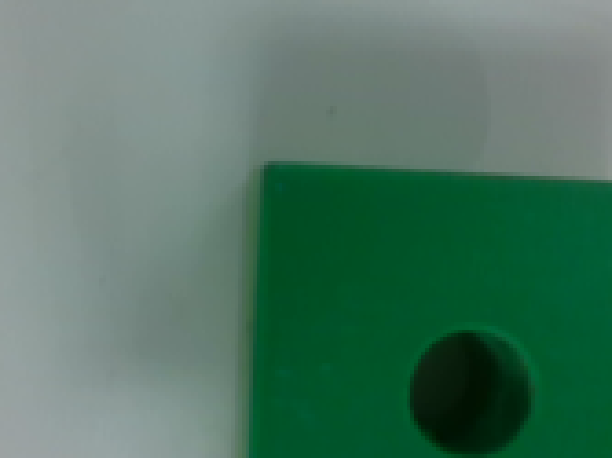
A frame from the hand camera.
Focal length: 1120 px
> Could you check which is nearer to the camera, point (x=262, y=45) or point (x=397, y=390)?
point (x=397, y=390)
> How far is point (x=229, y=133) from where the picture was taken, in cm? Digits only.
17.2
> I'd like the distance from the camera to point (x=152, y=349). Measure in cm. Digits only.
17.1
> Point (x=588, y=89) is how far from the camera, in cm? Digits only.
17.9
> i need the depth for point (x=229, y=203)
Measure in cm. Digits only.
17.2
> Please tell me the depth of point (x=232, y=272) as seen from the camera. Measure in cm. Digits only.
17.2
